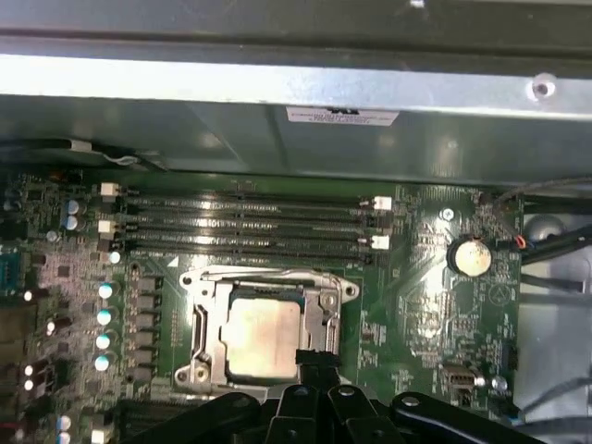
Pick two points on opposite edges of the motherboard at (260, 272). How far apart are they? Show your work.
Actual size ≈ 12.6 cm
Edges: (260, 177), (260, 397)
Size in the image = 397 − 177 = 220 px
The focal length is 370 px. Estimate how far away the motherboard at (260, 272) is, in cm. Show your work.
Depth = focal length × actual size / size in the image = 370 × 12.6 / 220 = 21.2 cm
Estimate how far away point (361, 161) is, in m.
0.163
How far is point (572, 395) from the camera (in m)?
0.221
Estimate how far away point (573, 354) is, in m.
0.221
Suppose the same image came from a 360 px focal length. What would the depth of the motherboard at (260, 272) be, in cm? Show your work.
Depth = focal length × actual size / size in the image = 360 × 12.6 / 220 = 20.6 cm
